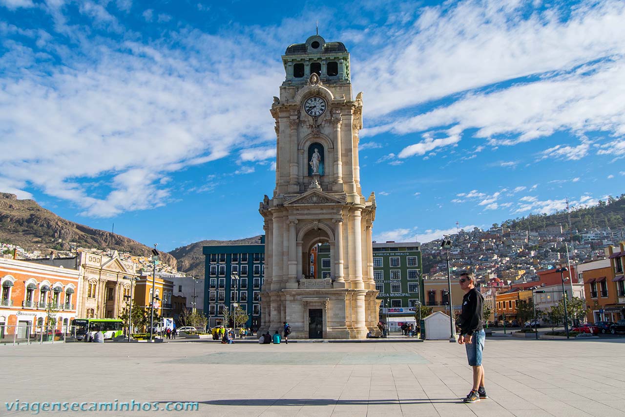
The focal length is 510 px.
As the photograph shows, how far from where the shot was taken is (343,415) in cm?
936

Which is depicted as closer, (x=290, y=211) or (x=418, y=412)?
(x=418, y=412)

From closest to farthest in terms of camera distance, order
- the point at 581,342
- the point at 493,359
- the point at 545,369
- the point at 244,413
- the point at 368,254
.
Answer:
1. the point at 244,413
2. the point at 545,369
3. the point at 493,359
4. the point at 581,342
5. the point at 368,254

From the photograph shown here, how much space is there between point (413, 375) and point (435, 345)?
20.3 meters

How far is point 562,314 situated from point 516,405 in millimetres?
60809

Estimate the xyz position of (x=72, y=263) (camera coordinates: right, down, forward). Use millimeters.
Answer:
(-37405, 8582, 79125)

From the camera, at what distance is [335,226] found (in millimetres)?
50250

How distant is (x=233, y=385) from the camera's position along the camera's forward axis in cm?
1348

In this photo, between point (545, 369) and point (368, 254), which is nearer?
point (545, 369)

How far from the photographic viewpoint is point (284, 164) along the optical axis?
53969mm

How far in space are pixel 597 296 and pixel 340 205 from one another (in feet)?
164

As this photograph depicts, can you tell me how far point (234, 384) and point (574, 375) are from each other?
9614 mm

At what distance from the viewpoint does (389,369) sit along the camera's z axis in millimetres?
17656

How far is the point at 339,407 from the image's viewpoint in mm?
10070

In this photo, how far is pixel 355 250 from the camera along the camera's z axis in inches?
1989

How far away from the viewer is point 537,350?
27.3 meters

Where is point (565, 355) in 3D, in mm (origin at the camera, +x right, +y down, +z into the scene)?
(11431, 6614, 22969)

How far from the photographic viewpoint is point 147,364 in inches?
805

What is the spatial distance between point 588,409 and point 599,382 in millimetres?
4171

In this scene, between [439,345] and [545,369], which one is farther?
[439,345]

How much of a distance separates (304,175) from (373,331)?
1751cm

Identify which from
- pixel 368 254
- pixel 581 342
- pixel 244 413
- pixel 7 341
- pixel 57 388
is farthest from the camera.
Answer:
pixel 368 254

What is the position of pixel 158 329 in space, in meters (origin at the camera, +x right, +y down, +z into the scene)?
(-23.87, 18.76, 78.81)
